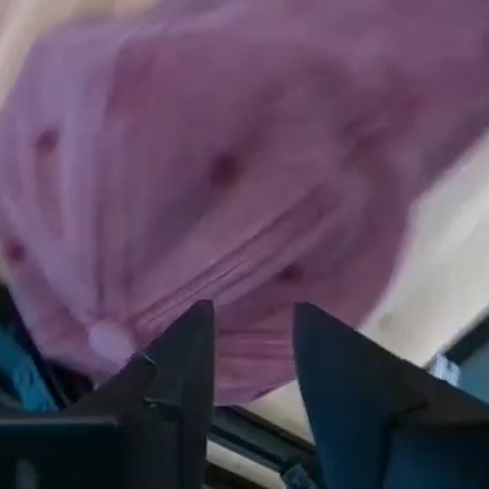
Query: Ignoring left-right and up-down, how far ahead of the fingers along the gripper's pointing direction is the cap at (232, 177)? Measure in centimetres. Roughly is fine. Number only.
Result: 4
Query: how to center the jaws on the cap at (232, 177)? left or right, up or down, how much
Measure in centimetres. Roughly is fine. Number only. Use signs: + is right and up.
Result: -1, 3
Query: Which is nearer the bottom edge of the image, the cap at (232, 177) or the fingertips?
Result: the fingertips
